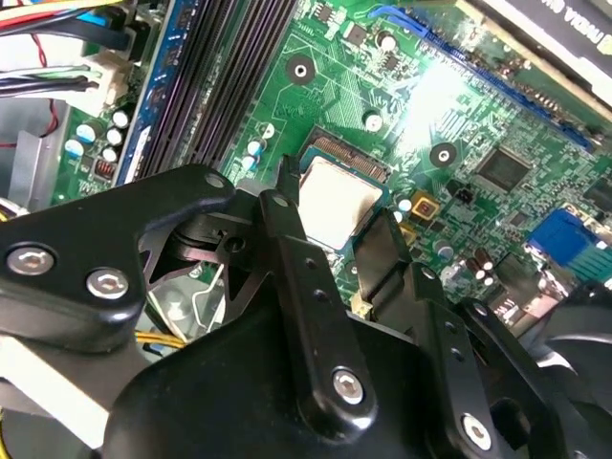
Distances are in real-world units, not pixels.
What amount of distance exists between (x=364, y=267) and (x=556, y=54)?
0.090 meters

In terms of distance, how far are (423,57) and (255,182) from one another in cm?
8.8

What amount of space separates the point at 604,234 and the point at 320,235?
5.50 inches

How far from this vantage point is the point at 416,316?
0.334 feet

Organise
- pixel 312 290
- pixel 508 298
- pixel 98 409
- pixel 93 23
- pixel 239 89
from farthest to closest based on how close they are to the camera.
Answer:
pixel 508 298
pixel 239 89
pixel 93 23
pixel 312 290
pixel 98 409

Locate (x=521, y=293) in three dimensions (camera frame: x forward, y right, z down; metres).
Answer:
(0.183, 0.106, 0.032)

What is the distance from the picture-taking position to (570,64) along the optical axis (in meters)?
0.089

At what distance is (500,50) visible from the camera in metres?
0.095

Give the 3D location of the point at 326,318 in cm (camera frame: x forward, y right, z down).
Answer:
(7.5, 0.4, 1.8)

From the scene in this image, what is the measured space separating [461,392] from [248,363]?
0.044 m

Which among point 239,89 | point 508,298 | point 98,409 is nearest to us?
point 98,409

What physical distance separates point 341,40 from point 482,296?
0.160 meters

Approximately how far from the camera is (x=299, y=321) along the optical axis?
71 mm

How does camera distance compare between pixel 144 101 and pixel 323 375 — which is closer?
pixel 323 375

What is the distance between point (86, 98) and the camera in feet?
0.455

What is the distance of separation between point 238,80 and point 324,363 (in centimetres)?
12.9

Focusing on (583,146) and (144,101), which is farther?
(583,146)

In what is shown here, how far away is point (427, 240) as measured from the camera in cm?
19.9

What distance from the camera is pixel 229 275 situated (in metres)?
0.111

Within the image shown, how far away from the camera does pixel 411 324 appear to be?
0.102 m

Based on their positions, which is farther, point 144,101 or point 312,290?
point 144,101

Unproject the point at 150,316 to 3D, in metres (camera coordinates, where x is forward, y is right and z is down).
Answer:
(0.211, -0.087, 0.050)

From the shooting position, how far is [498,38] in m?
0.085
